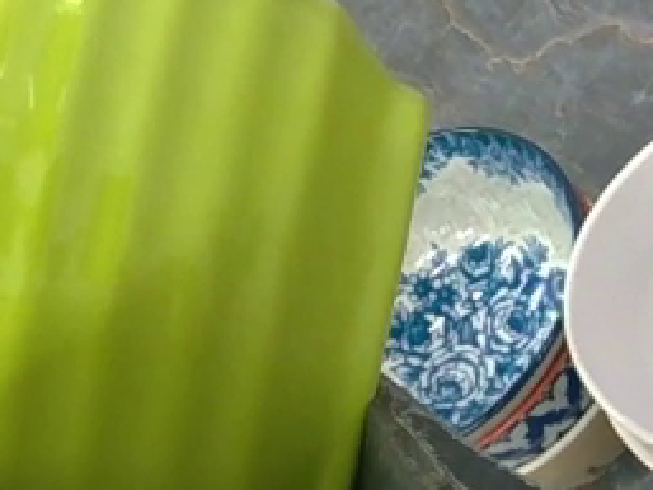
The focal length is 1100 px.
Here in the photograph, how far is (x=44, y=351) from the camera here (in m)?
0.106

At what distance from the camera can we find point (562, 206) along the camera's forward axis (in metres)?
0.352

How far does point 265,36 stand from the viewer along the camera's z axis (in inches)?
4.66

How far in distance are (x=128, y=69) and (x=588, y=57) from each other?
41.4 cm

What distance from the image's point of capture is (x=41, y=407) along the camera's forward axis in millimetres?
107

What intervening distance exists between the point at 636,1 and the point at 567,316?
237 mm

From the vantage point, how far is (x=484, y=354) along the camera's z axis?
0.389 metres

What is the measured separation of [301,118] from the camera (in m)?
0.119

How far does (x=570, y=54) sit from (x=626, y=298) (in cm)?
21.2

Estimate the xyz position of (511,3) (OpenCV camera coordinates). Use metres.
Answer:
(0.085, -0.114, 0.543)

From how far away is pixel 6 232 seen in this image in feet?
0.341

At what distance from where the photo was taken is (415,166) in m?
0.132

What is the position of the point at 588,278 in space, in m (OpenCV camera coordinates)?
(0.069, 0.009, 0.314)

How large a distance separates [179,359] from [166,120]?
0.024 m

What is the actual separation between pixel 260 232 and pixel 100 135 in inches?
0.78

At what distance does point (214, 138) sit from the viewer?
0.368 feet

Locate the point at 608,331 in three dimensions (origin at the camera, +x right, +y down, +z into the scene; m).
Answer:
(0.073, 0.023, 0.309)

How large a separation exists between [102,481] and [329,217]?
37 mm
